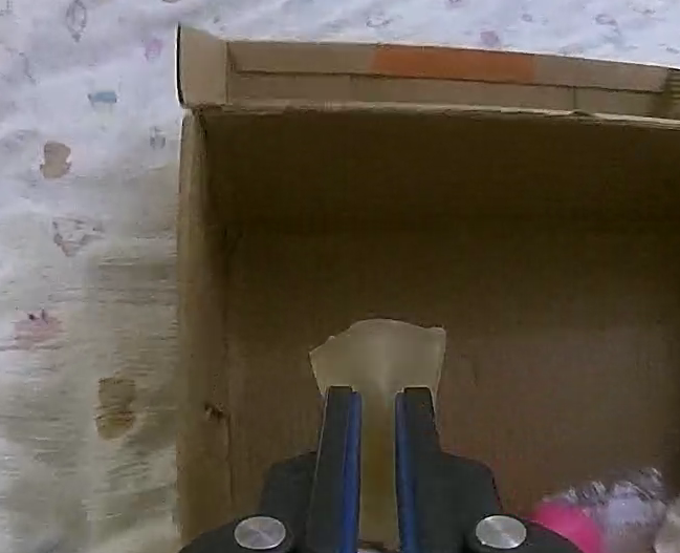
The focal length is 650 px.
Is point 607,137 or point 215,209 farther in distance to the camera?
point 215,209

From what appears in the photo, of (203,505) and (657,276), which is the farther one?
(657,276)

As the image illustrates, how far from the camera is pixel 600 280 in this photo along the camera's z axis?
28.6cm

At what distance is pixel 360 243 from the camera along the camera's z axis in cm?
27.9

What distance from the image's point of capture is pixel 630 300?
28.5 centimetres

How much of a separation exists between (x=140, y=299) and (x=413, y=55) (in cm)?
20.0

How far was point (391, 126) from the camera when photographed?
0.193 m

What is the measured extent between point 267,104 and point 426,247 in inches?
4.81

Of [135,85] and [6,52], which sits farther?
[135,85]

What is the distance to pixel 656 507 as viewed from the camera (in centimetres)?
24.7

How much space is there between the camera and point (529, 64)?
1.180 ft

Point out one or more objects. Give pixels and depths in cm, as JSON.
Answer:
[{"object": "printed bedsheet", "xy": [18, 173], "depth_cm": 32.8}, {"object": "open cardboard box", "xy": [521, 194], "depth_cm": 24.5}]

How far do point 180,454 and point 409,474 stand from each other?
79 millimetres

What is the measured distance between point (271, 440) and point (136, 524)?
6.9 cm

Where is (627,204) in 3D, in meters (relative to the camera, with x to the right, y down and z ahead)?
(0.123, -0.030, 0.257)

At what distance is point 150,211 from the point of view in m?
0.336

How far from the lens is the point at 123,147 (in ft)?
1.191

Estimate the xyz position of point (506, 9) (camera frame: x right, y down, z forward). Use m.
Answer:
(0.141, -0.225, 0.502)
